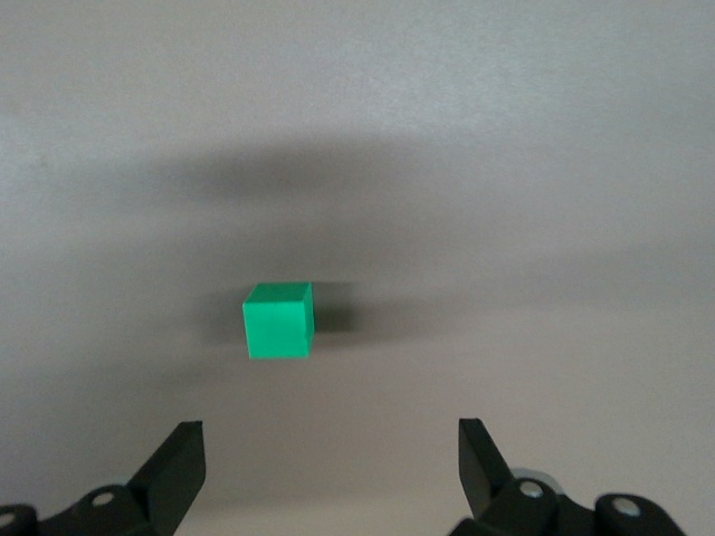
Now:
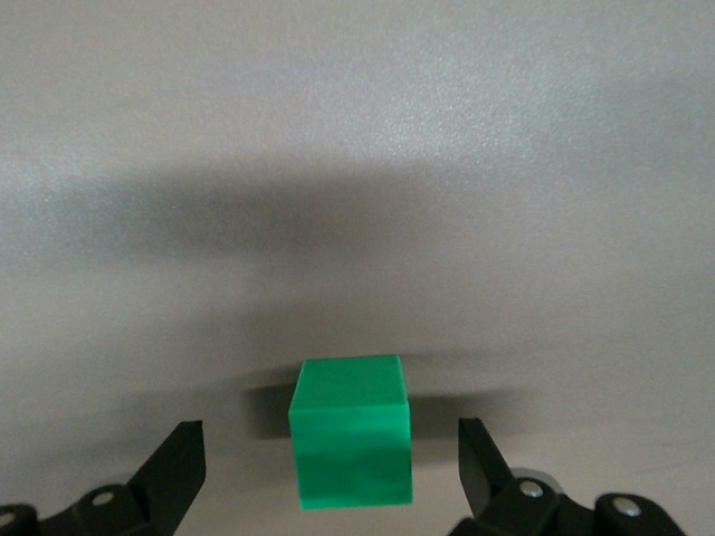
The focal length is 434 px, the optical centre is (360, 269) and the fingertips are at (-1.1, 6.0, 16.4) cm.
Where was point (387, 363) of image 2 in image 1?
[301, 285]
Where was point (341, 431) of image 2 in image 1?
[269, 315]
